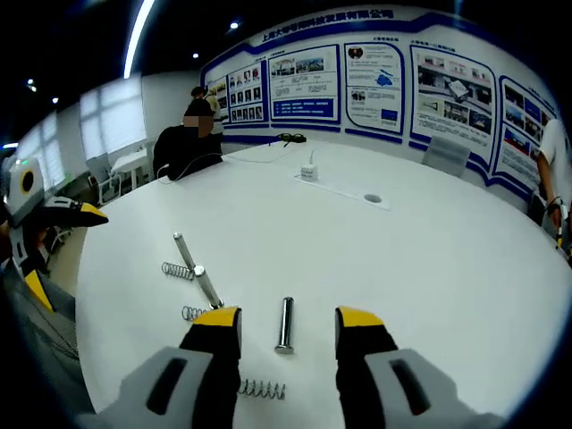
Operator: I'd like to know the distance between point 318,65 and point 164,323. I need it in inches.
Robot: It's about 102.9 inches.
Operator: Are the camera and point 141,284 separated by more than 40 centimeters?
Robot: no
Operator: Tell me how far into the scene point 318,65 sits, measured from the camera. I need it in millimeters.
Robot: The depth is 1714 millimeters.
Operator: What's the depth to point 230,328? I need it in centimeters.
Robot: Around 7.5 centimeters.
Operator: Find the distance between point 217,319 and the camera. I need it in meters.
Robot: Maybe 0.082 meters.
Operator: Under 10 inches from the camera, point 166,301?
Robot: yes
